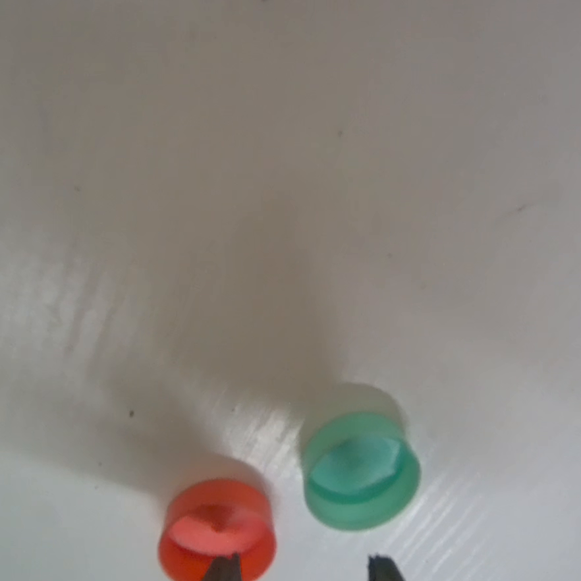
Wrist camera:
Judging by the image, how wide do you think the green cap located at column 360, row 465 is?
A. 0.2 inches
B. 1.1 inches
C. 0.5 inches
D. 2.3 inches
B
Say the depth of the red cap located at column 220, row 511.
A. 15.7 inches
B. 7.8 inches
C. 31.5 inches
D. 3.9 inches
D
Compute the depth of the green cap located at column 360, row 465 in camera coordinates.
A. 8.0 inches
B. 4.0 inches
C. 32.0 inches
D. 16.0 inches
B
